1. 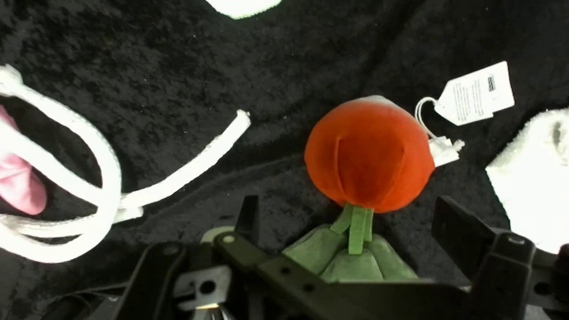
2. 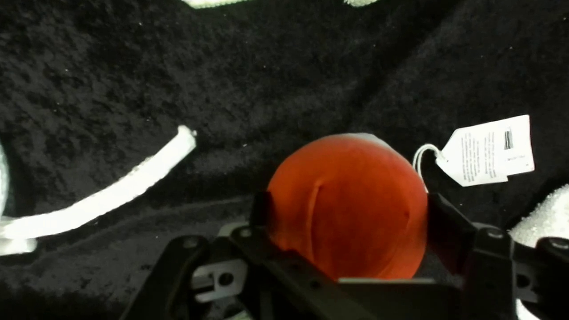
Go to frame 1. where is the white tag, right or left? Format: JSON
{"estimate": "right"}
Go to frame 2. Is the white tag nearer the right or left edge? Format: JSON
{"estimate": "right"}
